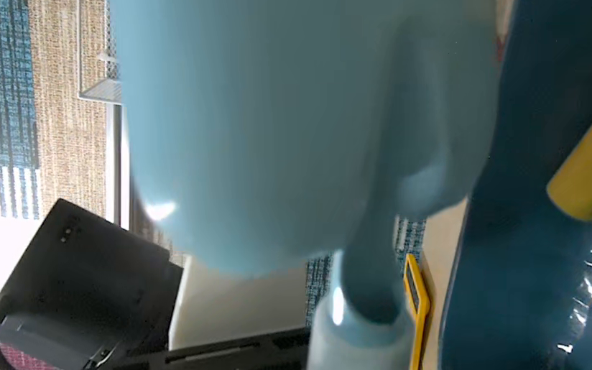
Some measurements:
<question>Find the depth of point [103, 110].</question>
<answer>roughly 63.4 centimetres</answer>
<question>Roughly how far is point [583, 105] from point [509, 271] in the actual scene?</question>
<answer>roughly 9.4 centimetres</answer>
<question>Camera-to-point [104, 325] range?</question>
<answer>roughly 22.1 centimetres</answer>
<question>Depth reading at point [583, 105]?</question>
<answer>roughly 22.5 centimetres</answer>
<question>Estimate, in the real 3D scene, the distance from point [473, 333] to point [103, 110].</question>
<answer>roughly 52.3 centimetres</answer>
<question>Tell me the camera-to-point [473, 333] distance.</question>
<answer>roughly 27.9 centimetres</answer>
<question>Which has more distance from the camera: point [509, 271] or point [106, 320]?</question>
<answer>point [509, 271]</answer>
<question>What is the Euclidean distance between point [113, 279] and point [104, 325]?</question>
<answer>roughly 1.8 centimetres</answer>
